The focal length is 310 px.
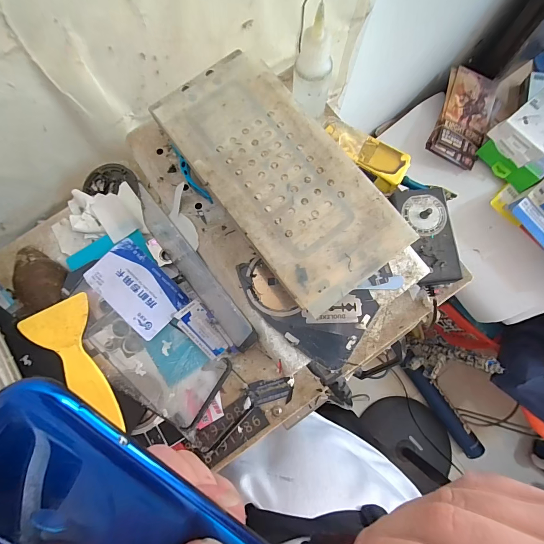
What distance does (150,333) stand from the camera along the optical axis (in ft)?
0.91

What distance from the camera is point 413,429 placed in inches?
46.09

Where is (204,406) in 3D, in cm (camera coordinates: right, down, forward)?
(-6.2, 12.2, 28.2)

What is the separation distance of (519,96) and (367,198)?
3.185 feet

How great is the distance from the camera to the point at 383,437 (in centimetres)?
121.9

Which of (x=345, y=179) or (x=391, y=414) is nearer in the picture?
(x=345, y=179)

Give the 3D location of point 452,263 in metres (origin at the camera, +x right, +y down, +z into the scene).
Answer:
(0.161, -0.007, 0.277)

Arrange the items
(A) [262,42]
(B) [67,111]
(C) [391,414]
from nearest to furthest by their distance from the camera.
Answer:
(B) [67,111], (A) [262,42], (C) [391,414]

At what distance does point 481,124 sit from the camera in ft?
2.46

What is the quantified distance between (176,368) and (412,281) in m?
0.21

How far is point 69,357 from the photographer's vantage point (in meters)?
0.27

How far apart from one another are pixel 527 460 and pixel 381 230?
5.064 feet

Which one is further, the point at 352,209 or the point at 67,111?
the point at 67,111

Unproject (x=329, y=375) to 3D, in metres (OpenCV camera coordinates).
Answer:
(0.045, 0.082, 0.243)

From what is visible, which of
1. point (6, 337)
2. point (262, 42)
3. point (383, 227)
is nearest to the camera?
point (383, 227)

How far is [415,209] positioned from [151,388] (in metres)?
0.29

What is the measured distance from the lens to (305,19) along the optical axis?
38.2 cm

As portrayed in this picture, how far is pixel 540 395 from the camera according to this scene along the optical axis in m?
0.81

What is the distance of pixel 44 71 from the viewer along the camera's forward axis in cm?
27.2

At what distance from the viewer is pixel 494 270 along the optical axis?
0.76 meters

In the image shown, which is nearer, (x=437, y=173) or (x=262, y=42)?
(x=262, y=42)

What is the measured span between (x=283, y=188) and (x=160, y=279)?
15.9 centimetres

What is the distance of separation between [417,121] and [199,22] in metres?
0.66
